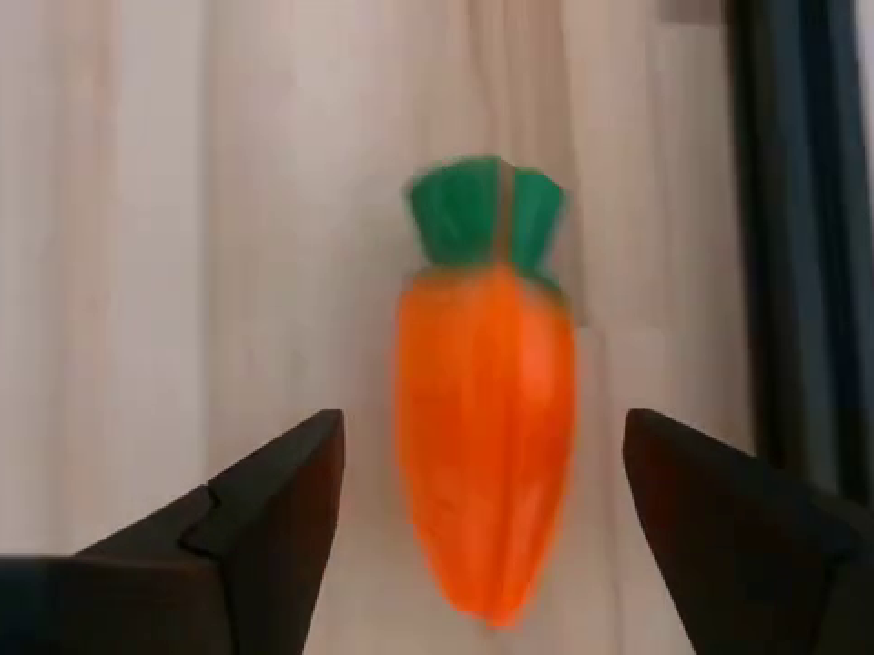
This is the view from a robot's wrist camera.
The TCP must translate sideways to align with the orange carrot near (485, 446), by 0.2 centimeters to the left.
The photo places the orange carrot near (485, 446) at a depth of 10.4 centimeters.
